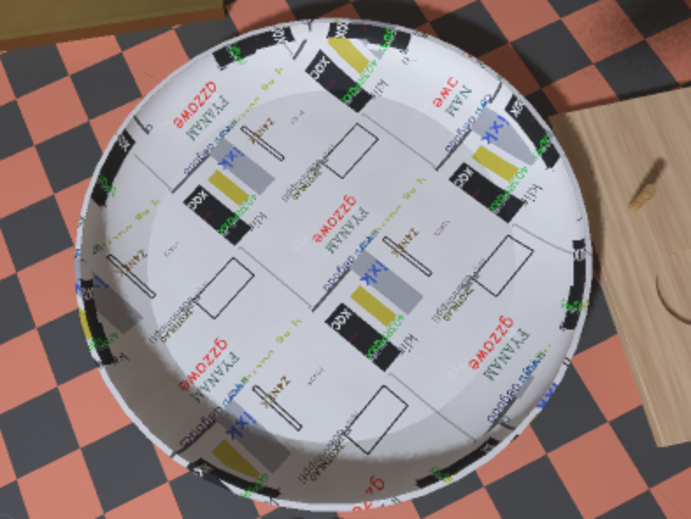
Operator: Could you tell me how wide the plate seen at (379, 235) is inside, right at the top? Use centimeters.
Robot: 26 cm.
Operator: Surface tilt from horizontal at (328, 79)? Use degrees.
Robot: 21 degrees.
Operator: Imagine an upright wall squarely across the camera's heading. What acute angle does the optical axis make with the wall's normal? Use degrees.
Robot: 73 degrees.
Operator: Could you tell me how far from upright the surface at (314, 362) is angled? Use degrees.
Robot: 90 degrees.
